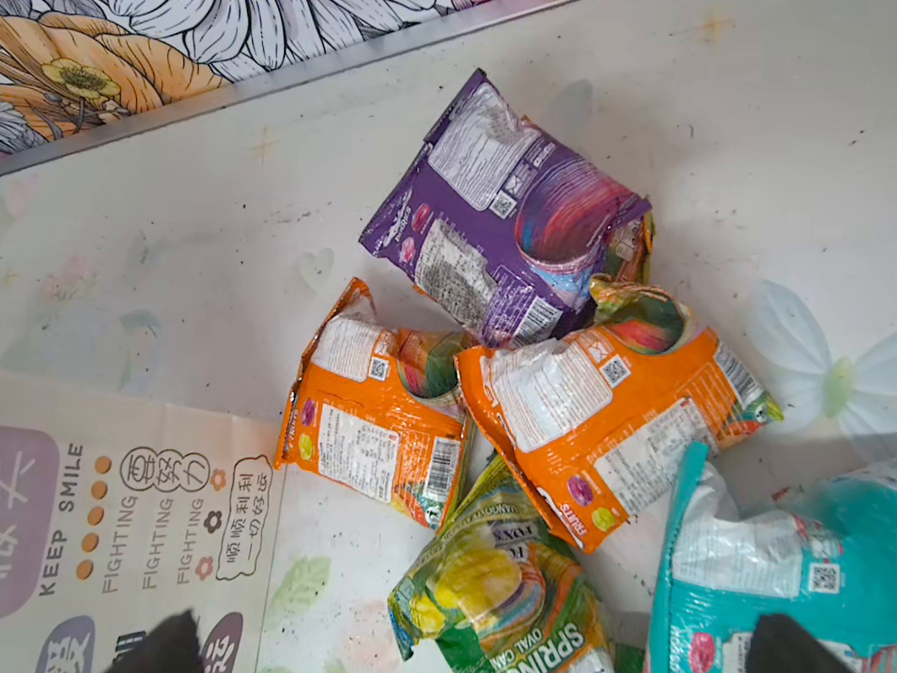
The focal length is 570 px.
A hand sweeping in sideways from the left side of the frame would come level with which one first, the orange packet seen at (594, 407) or the teal packet seen at (837, 558)?
The orange packet.
Which way does the orange packet seen at (594, 407) travel if it's shoved inward, toward the photo's middle, left or right?
Left.
If this image is rotated 90 degrees clockwise, would the teal packet seen at (837, 558) end up above or below the gripper?
Below.
